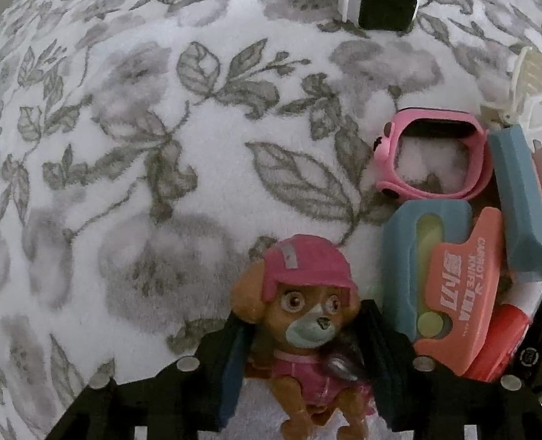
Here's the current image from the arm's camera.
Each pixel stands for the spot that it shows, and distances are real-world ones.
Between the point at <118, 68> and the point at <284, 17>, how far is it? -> Looks like 4 inches.
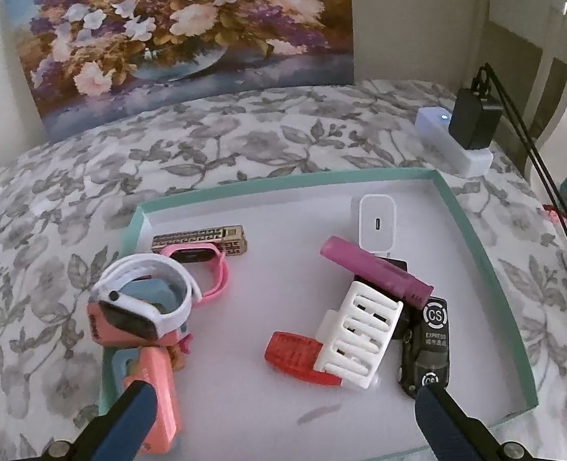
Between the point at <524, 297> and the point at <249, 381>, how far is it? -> Looks like 10 inches.
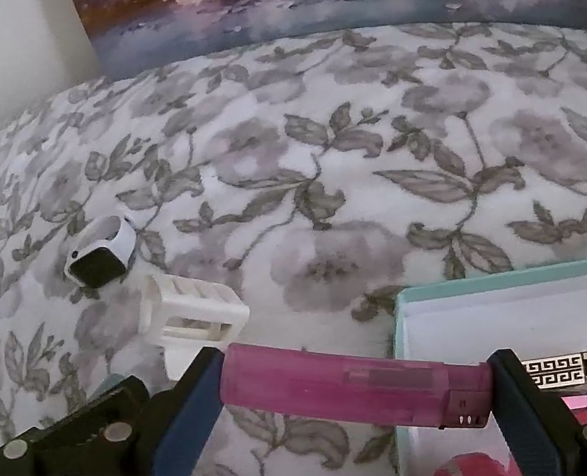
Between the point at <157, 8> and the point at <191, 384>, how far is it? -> Looks like 16 inches.
